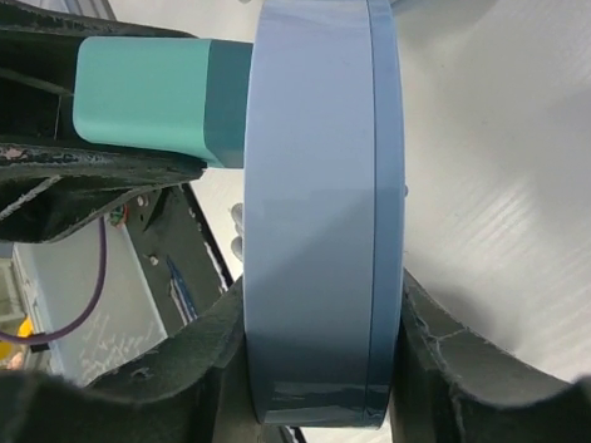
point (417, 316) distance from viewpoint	101 millimeters.
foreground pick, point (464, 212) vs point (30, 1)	Point (464, 212).
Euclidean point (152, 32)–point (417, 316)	97 millimeters.
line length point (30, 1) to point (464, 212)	688 millimeters.
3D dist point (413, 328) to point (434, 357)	13 millimeters.
